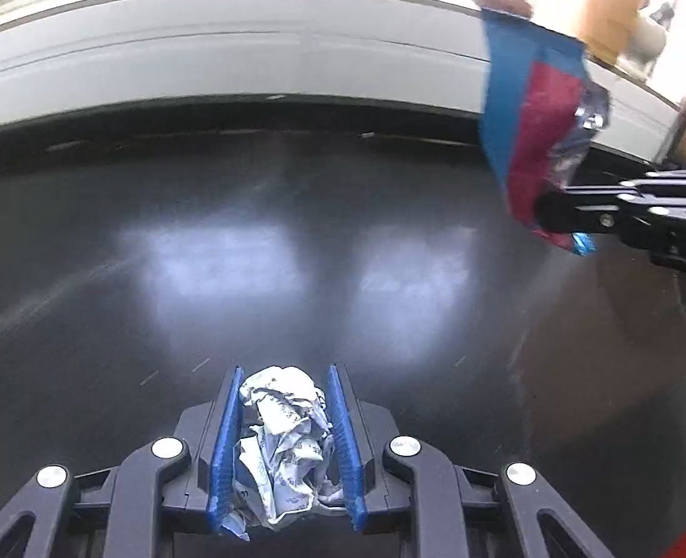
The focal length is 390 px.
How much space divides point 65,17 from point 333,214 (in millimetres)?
347

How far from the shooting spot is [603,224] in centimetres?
13.3

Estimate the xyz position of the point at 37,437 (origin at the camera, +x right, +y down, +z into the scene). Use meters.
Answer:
(-0.190, 0.104, 0.173)

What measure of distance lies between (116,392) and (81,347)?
0.046m

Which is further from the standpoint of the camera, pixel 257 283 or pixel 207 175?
pixel 207 175

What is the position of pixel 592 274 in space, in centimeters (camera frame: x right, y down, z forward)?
(27.4, -0.5, 35.6)

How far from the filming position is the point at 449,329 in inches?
11.13

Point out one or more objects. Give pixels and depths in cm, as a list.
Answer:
- dark countertop [218, 262]: 28.3 cm
- crumpled paper wad [284, 441]: 9.3 cm

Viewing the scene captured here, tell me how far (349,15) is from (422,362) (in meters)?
0.331

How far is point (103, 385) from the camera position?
0.207 metres

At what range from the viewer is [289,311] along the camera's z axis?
0.268 m

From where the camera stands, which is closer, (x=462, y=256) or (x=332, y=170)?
(x=462, y=256)

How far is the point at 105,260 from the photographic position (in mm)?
265

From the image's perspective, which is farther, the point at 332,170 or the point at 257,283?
the point at 332,170

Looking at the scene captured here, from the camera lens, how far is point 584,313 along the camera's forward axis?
0.320 meters

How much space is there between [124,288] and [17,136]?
296mm

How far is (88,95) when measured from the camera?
0.324 metres

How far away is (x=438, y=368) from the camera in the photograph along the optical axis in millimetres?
261
